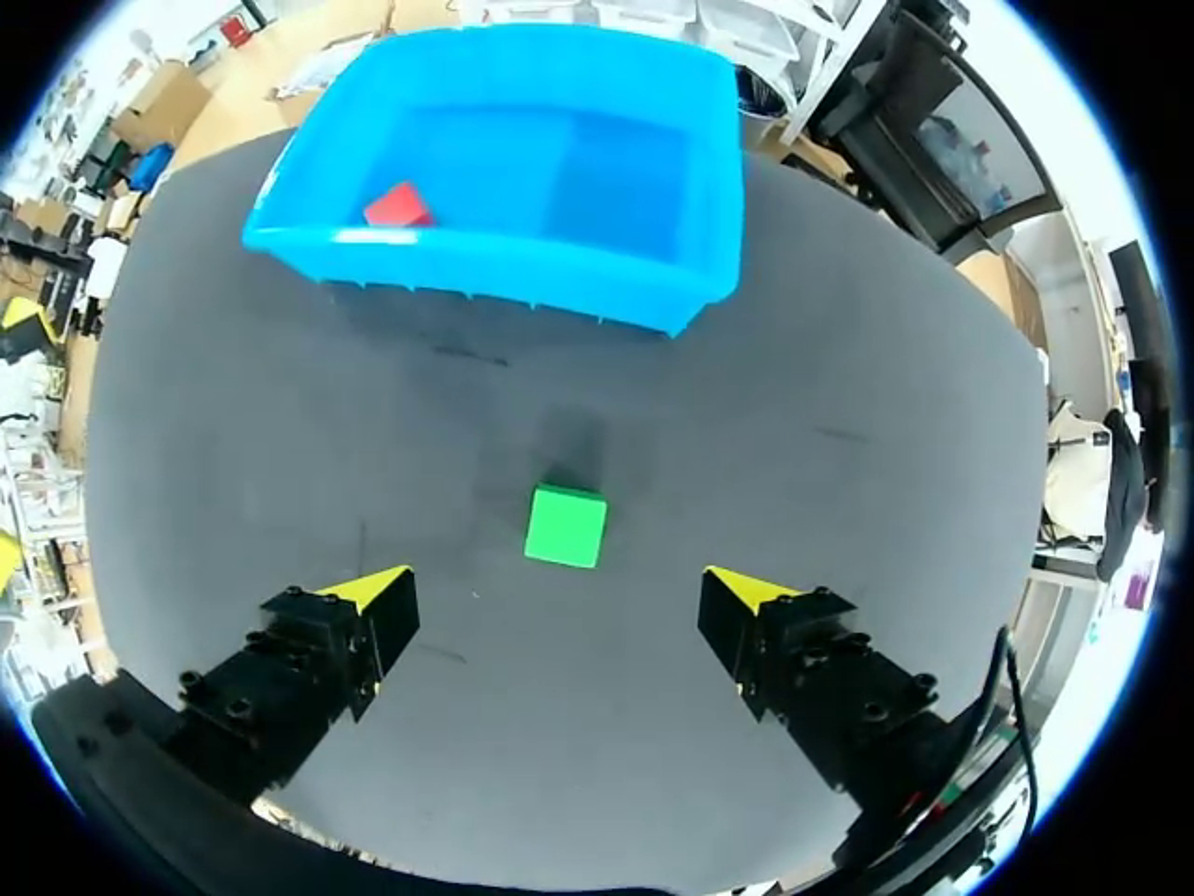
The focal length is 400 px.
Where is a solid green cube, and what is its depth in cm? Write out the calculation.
Location: (566, 527)
Opposite edges: (560, 562), (571, 490)
Span in the image = sqrt((571 - 560)^2 + (562 - 490)^2) = 73 px
Real span ≈ 3.1 cm
Depth = focal length * real span / span in the image = 400 * 3.1 / 73 = 17.0 cm
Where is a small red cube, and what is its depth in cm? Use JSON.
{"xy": [400, 210], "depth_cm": 16.2}
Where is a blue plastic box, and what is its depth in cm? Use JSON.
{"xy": [569, 154], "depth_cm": 19.3}
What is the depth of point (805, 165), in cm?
88.4
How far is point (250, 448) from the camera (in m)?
0.186
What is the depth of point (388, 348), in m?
0.190
